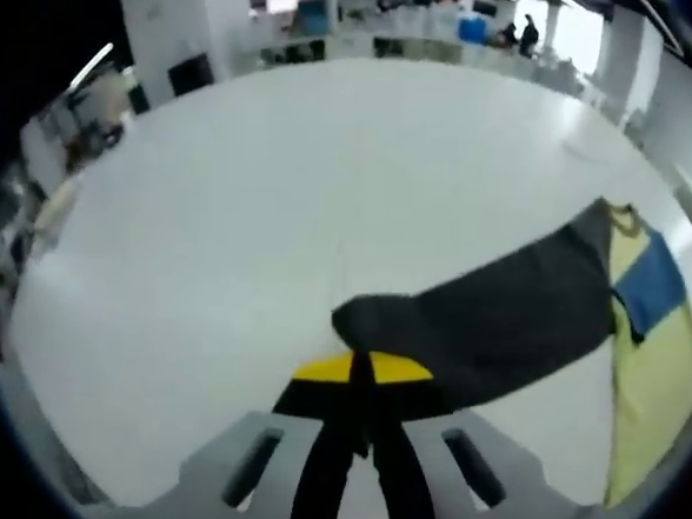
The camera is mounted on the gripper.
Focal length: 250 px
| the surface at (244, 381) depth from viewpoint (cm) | 16.5 |
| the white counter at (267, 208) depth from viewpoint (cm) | 26.3 |
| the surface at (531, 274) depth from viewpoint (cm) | 19.0 |
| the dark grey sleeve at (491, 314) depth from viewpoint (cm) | 17.6 |
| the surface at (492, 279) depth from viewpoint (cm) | 19.3 |
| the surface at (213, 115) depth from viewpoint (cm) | 47.0 |
